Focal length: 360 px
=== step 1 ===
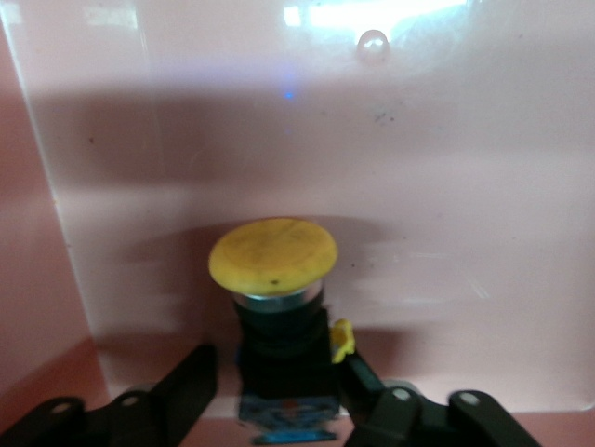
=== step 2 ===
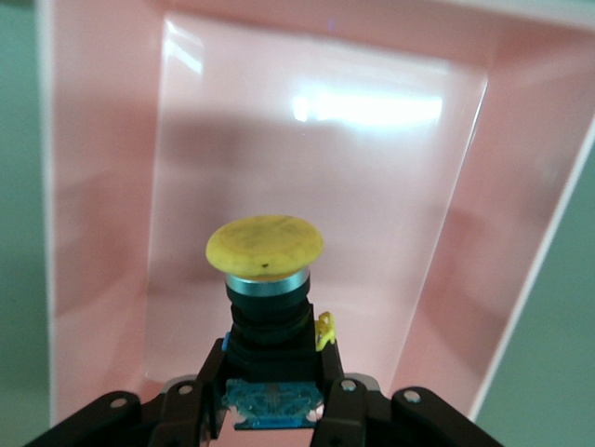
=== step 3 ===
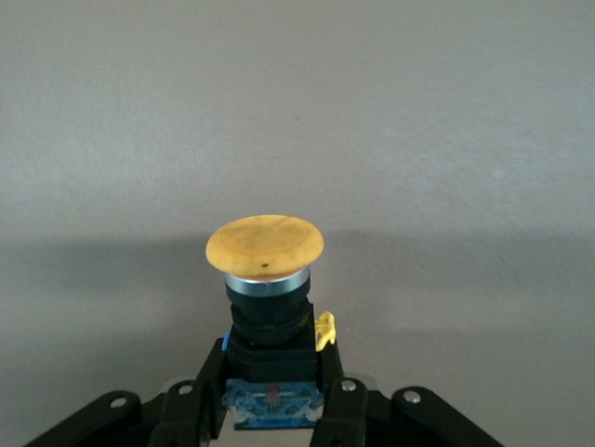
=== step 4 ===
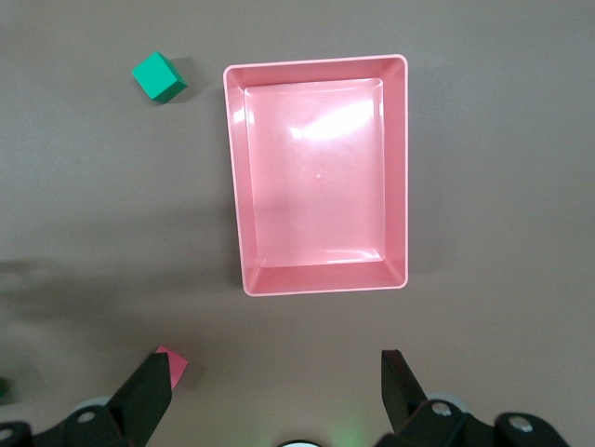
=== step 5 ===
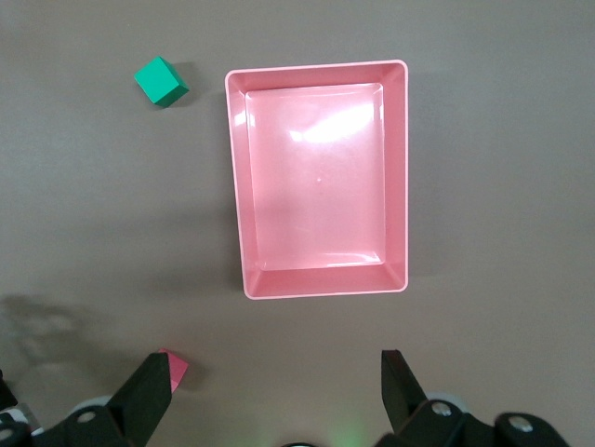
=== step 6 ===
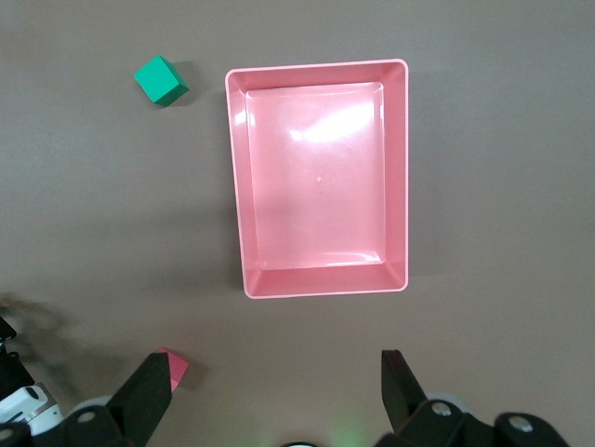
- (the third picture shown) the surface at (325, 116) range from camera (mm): 196
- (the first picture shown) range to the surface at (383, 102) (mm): 116
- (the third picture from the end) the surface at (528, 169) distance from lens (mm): 585
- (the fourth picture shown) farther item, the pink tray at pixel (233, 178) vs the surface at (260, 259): surface at (260, 259)
